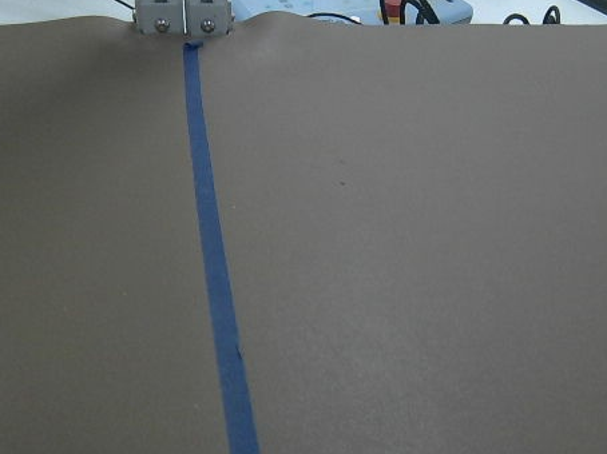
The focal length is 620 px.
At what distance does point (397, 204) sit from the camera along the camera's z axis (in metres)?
0.329

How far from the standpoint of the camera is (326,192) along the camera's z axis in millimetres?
333

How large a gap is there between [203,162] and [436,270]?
14.2 cm

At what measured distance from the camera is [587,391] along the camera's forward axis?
24.3 cm

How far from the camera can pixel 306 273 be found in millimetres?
287

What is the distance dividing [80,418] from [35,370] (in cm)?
3.0

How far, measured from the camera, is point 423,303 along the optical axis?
0.276 meters

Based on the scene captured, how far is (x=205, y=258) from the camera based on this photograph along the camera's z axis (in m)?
0.290

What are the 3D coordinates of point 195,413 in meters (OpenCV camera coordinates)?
(-0.039, 0.067, 0.229)

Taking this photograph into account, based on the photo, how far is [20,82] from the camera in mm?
402

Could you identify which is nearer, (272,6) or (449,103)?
(449,103)

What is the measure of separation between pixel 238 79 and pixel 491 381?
0.266 metres

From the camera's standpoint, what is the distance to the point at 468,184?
1.135 ft

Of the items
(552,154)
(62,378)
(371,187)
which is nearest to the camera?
(62,378)

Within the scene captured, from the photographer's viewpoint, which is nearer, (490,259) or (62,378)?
(62,378)

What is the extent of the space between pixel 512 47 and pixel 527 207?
21.4 cm

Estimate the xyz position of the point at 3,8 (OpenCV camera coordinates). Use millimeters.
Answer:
(-345, -252, 730)

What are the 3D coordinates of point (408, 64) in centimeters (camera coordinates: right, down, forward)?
(7.8, -12.1, 45.6)

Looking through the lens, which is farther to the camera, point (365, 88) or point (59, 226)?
point (365, 88)

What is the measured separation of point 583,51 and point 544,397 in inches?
14.16

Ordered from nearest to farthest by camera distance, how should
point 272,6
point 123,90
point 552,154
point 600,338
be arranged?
point 600,338, point 552,154, point 123,90, point 272,6

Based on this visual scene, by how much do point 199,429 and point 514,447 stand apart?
0.372ft

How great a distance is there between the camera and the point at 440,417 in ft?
0.760
